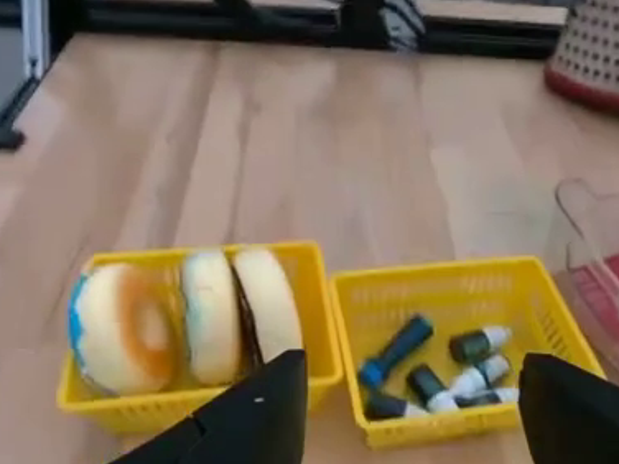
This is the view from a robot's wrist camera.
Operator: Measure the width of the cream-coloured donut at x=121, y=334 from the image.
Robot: 5.6 centimetres
